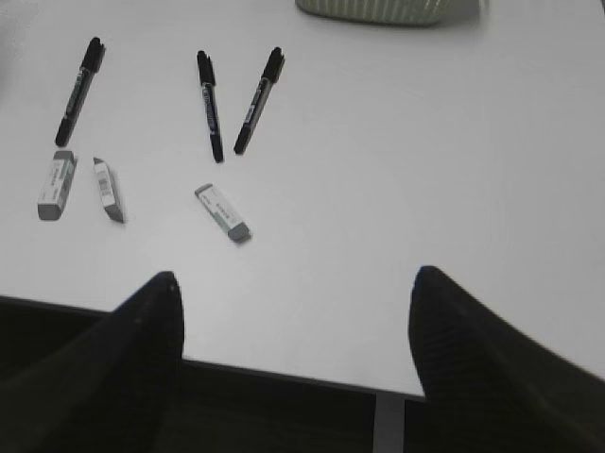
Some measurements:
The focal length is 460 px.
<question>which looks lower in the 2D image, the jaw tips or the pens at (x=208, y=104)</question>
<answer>The jaw tips</answer>
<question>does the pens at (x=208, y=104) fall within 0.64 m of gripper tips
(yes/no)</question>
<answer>Yes</answer>
